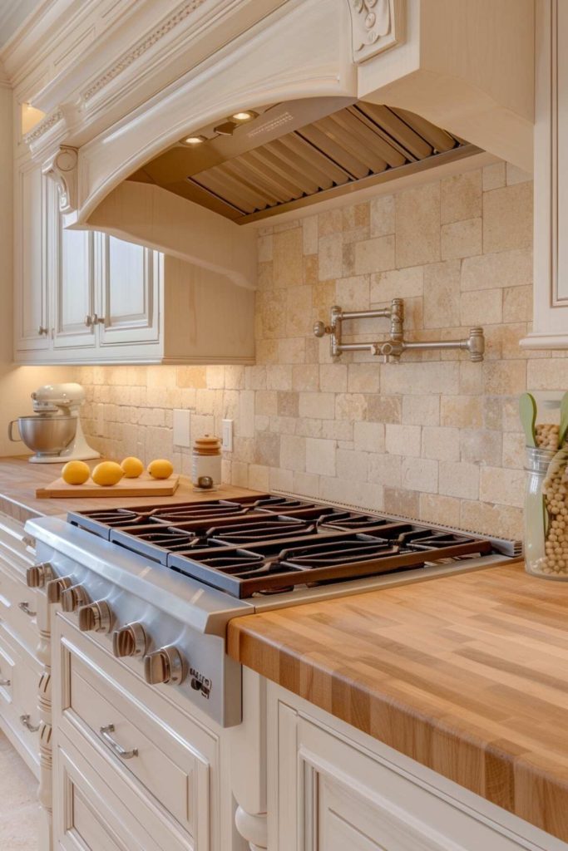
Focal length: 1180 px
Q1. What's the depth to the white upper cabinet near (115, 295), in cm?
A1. That's 415.9 cm.

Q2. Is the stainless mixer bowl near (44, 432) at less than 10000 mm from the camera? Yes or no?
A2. Yes.

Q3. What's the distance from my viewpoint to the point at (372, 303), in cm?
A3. Maybe 344.0 cm.

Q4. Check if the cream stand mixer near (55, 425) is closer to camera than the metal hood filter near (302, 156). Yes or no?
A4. No.

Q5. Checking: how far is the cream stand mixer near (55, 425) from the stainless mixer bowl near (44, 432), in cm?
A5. Looks like 4.9 cm.

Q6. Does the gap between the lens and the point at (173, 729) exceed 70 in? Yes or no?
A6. Yes.

